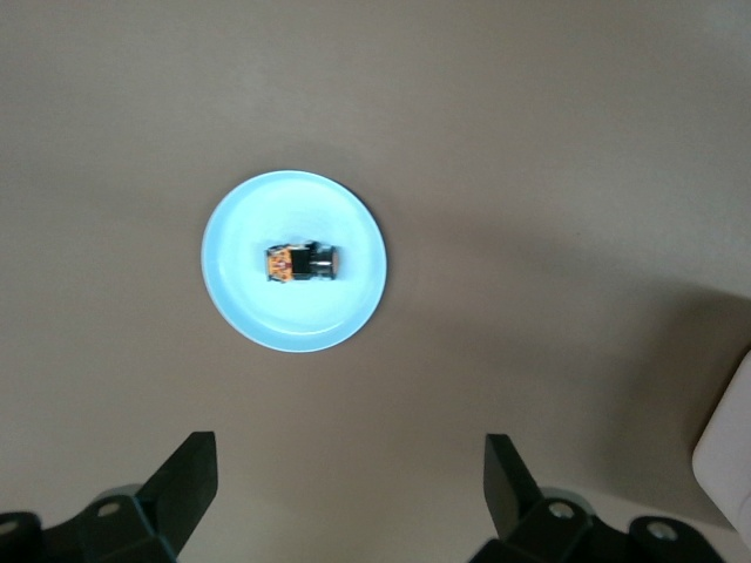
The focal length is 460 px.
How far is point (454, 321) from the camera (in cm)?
47.9
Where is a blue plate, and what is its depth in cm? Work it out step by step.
Position in the image: (285, 205)
Edge pixels: (202, 261), (385, 261)
Span in the image = 385 − 202 = 183 px
Physical span ≈ 18.5 cm
Depth = focal length × physical span ÷ span in the image = 460 × 18.5 ÷ 183 = 46.5 cm
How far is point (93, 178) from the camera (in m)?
0.462
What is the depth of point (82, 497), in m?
0.563
